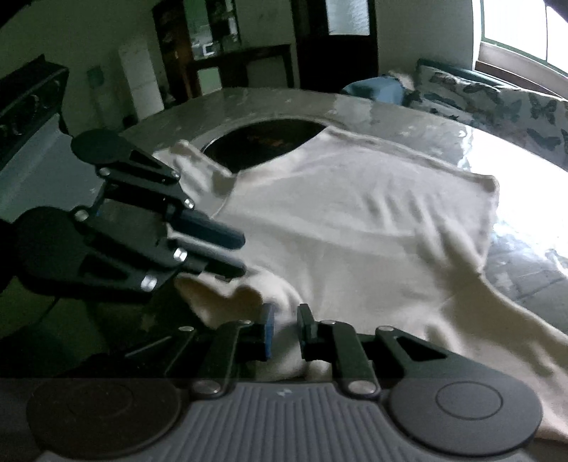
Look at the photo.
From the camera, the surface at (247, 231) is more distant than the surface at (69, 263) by 146 mm.
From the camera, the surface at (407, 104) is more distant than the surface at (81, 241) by 1287 mm.
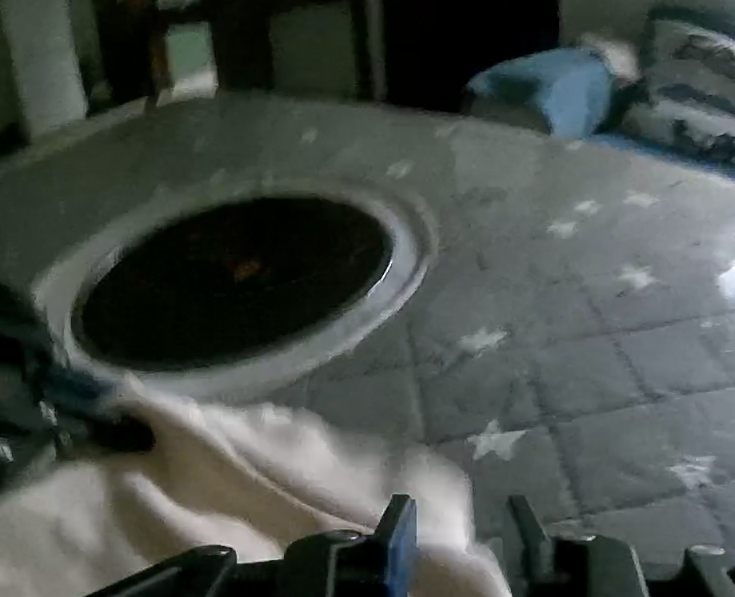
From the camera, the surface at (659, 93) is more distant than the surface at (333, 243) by 1058 mm.
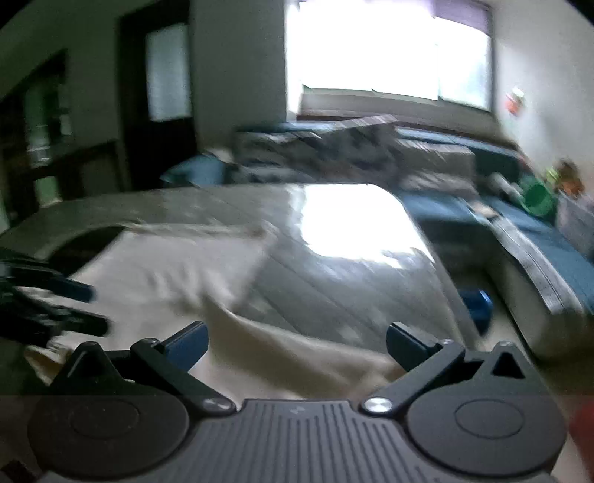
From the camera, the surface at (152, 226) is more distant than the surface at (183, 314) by 223 mm.
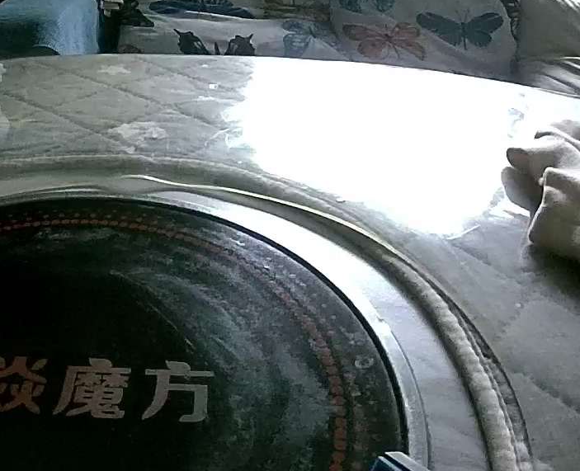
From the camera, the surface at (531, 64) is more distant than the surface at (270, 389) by 1542 mm.
